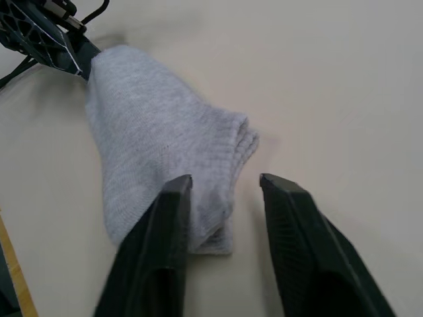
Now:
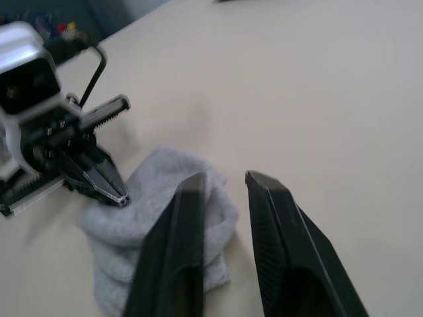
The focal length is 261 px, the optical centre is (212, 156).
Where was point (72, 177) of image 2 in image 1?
moved
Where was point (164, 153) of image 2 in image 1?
moved
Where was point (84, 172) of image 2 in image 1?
moved
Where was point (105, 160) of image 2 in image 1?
moved
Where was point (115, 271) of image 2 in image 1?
hidden
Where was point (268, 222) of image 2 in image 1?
on the gripper
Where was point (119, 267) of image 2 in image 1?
hidden
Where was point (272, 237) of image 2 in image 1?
on the gripper
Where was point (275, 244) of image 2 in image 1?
on the gripper
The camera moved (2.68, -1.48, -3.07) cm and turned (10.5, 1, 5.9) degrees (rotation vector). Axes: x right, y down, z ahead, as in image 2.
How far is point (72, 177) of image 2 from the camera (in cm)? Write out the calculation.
Match in image 1: it moved, so can't triangulate
Depth by eye ≈ 18.2 cm
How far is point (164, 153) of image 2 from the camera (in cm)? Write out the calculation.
Match in image 1: it moved, so can't triangulate
Depth by eye ≈ 19.7 cm
